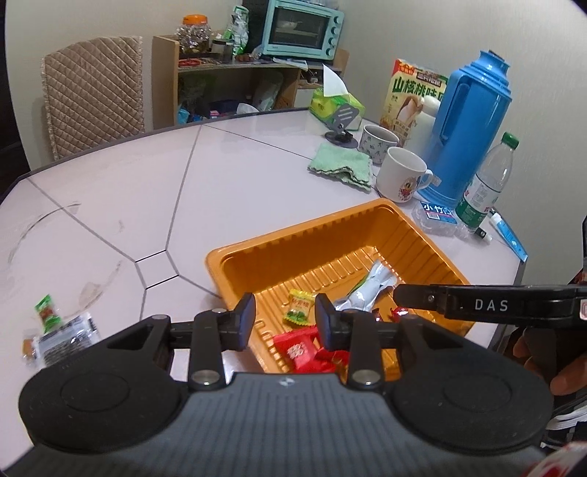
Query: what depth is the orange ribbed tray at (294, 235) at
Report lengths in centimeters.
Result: about 30.2 centimeters
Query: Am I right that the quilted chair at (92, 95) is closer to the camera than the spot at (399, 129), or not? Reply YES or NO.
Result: NO
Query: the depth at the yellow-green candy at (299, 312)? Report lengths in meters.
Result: about 0.292 meters
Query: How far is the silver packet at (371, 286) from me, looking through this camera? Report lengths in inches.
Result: about 12.4 inches
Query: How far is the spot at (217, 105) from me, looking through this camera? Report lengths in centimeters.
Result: about 124.2 centimeters
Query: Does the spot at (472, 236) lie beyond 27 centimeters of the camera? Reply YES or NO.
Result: YES
